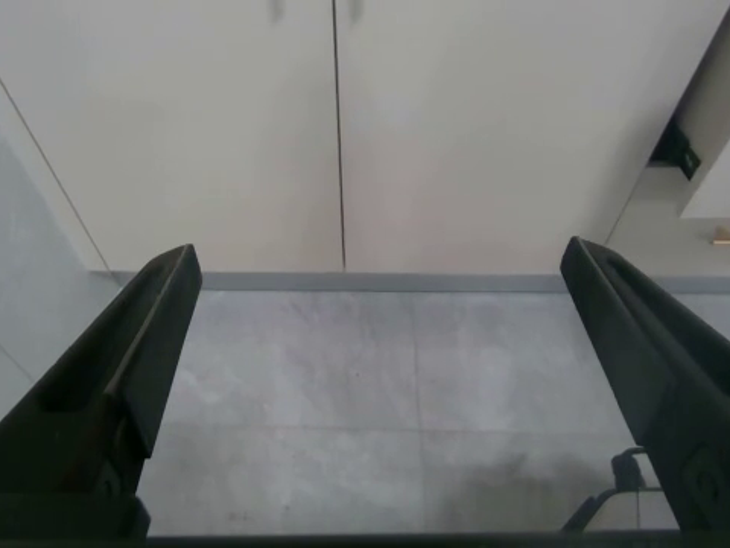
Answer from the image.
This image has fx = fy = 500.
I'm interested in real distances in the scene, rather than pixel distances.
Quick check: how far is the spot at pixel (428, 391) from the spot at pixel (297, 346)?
Approximately 26.5 cm
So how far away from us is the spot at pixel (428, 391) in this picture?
Approximately 89.5 cm
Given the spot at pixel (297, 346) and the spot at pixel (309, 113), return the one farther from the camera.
The spot at pixel (297, 346)
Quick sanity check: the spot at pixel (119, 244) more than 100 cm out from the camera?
Nope
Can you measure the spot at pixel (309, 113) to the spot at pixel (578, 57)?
Approximately 33.8 cm
